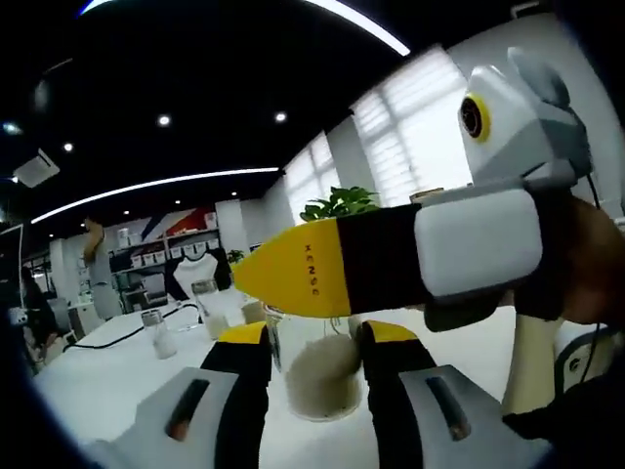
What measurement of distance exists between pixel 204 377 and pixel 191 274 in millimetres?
1280

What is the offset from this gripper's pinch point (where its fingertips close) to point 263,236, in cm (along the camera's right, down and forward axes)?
(-154.8, 6.1, 547.4)

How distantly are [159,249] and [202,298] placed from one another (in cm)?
514.4

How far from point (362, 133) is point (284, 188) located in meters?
2.59

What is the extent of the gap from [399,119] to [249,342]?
2.73 metres

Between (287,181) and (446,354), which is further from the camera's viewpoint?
(287,181)

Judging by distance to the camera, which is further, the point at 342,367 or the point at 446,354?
the point at 446,354

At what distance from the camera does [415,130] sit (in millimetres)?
2019

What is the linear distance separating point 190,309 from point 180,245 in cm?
458.2

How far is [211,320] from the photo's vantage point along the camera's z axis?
1.116 feet

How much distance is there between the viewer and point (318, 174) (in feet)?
11.98

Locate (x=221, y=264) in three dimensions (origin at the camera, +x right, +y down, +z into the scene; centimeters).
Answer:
(-58.4, 18.8, 112.2)

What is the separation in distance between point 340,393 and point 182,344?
0.41 m

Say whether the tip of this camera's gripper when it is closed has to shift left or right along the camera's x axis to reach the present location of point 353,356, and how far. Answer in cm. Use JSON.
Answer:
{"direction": "right", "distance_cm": 1.8}

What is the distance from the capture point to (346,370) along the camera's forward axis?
3.13 inches

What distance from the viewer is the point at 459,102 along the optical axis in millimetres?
1458

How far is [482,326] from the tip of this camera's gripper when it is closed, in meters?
0.21

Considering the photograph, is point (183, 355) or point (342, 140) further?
point (342, 140)

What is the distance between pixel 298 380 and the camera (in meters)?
0.08

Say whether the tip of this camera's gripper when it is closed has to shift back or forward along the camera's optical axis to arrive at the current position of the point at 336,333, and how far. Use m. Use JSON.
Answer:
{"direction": "back", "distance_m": 0.045}

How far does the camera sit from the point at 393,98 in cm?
210.1

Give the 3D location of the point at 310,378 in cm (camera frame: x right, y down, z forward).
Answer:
(-0.4, 6.8, 7.9)

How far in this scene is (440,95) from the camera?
1599 millimetres

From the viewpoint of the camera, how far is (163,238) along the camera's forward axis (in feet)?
13.15

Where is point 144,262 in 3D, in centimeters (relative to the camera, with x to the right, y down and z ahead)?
(-423.9, 71.4, 359.5)

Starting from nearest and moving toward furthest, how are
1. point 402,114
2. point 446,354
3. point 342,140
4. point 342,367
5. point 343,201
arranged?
1. point 342,367
2. point 446,354
3. point 343,201
4. point 402,114
5. point 342,140

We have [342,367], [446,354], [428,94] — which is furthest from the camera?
[428,94]
